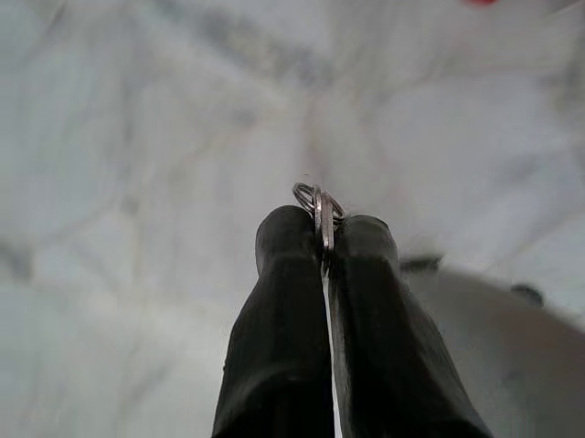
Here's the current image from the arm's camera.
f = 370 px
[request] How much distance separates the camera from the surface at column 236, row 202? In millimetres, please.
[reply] Estimated at 641mm.
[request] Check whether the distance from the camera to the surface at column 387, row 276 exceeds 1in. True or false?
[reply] True
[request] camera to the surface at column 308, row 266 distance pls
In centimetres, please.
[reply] 7.2cm, roughly.
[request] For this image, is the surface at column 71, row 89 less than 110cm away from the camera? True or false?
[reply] True
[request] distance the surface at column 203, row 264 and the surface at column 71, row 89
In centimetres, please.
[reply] 47.5cm or so.
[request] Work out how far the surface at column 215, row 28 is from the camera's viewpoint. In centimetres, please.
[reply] Roughly 64.2cm.
